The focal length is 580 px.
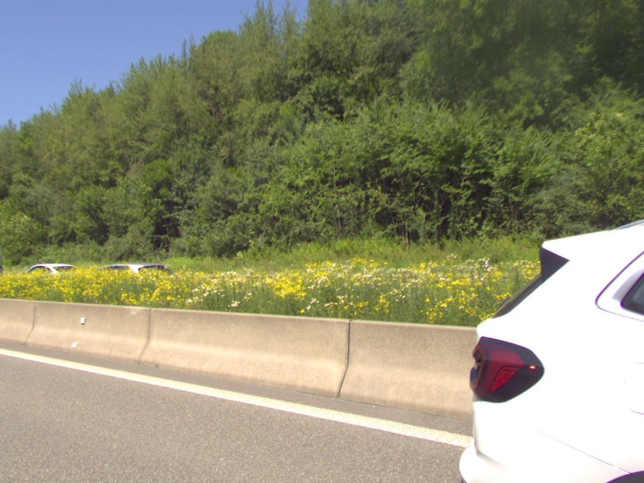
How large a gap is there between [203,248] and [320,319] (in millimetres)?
42792

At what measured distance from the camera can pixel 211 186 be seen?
4375 cm

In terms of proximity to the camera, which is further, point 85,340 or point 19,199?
point 19,199

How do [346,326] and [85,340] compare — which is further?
[85,340]

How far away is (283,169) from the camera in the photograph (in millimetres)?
40867

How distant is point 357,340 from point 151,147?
70515mm

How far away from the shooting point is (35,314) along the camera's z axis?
10.2 m

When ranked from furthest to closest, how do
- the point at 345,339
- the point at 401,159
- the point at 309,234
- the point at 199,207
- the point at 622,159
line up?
the point at 199,207
the point at 309,234
the point at 401,159
the point at 622,159
the point at 345,339

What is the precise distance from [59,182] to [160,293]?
223 feet

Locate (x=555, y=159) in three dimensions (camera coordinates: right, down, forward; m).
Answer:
(12.45, -4.30, 32.98)

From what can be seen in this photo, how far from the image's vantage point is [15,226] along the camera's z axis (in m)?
62.8

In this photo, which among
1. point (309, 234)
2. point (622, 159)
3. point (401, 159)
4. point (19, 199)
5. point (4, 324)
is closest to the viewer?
point (4, 324)

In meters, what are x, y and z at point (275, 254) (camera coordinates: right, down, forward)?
(-3.16, 0.85, 38.45)

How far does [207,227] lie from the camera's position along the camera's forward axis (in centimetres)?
4849

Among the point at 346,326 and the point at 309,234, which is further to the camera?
the point at 309,234

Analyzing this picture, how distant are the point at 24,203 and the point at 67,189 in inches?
253

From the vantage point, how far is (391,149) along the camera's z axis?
3688cm

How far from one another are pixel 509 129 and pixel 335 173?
11613 millimetres

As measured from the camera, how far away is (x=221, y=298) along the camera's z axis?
8.05 m

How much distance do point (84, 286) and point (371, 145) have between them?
88.1ft

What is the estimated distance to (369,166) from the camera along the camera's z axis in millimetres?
36696

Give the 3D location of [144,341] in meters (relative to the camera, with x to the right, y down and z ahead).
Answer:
(-2.66, 1.45, 8.33)

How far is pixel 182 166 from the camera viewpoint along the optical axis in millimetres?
51608
